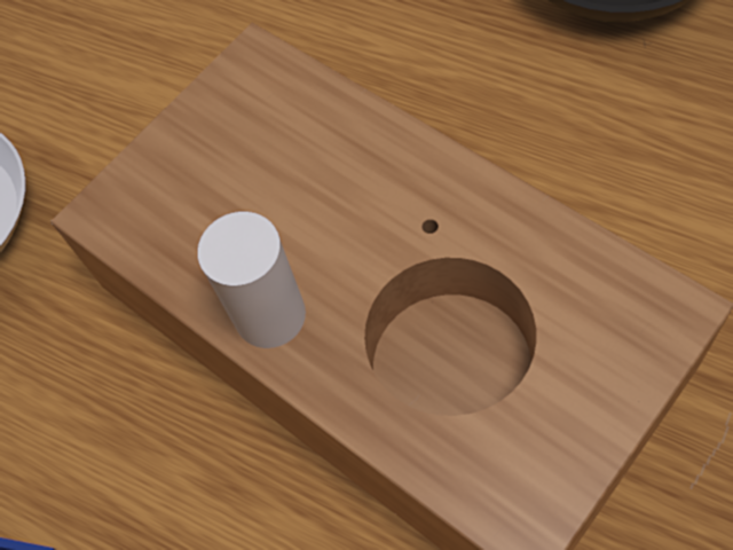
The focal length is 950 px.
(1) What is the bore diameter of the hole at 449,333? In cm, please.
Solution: approx. 4.9 centimetres
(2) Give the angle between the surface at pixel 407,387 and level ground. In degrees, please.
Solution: approx. 0 deg
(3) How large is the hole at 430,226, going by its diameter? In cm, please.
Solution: approx. 0.5 centimetres
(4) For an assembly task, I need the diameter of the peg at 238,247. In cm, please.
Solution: approx. 2.1 centimetres
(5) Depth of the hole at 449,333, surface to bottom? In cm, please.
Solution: approx. 2.6 centimetres
